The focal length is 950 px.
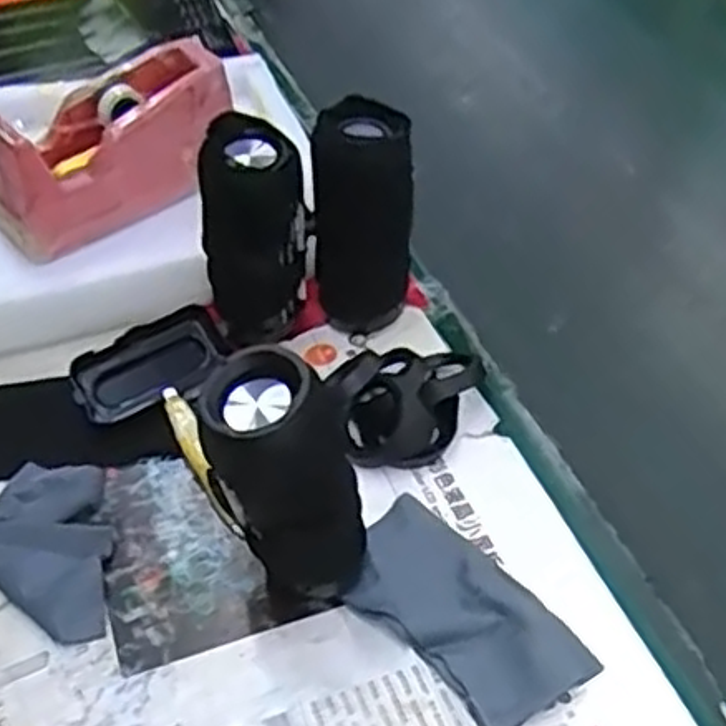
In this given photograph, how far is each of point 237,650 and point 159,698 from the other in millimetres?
50

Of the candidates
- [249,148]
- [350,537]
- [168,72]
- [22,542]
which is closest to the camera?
[350,537]

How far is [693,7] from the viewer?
3.928ft

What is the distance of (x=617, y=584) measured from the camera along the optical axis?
52.2cm

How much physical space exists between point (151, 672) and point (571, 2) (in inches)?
38.45

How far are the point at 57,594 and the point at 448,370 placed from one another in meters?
0.287

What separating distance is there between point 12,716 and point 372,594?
8.28 inches

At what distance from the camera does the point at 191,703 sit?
19.29 inches

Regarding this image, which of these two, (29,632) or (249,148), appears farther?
(249,148)

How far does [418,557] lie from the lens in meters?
0.547

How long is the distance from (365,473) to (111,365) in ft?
0.660

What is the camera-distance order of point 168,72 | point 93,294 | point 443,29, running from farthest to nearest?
point 443,29
point 168,72
point 93,294

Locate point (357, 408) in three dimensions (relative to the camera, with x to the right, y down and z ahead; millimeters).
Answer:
(-4, 30, 612)

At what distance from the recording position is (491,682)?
48.1 cm

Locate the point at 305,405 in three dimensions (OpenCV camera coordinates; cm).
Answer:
(-2.7, 2.0, 43.9)

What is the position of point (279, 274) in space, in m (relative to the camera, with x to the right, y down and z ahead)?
(-0.058, -0.058, 0.662)

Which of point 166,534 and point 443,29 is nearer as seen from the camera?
point 166,534

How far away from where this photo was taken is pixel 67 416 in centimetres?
62.9

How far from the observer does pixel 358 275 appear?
0.688 m

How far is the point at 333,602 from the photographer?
20.91 inches

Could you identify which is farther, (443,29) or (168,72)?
(443,29)

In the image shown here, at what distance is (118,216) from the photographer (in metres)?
0.774
